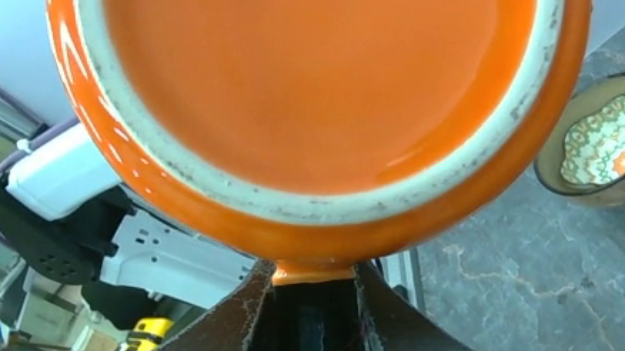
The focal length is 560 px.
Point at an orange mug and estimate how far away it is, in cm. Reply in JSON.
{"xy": [318, 33], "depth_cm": 8.8}
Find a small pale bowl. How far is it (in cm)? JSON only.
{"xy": [614, 150], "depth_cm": 52.7}
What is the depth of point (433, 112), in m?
0.085
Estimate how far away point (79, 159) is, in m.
0.440
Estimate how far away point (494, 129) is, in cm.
8.1
